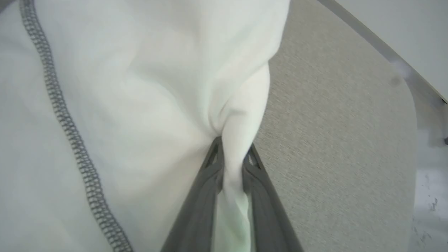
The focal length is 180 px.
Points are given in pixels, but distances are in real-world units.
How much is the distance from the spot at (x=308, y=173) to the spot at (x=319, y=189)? 2.0 cm
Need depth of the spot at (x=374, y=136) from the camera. 21.9 cm
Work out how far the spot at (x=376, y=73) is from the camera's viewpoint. 25.3 cm
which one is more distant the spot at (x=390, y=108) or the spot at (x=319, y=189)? The spot at (x=390, y=108)
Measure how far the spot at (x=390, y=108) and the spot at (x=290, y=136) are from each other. 19.5 cm
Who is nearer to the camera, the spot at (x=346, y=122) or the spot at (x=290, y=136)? The spot at (x=290, y=136)
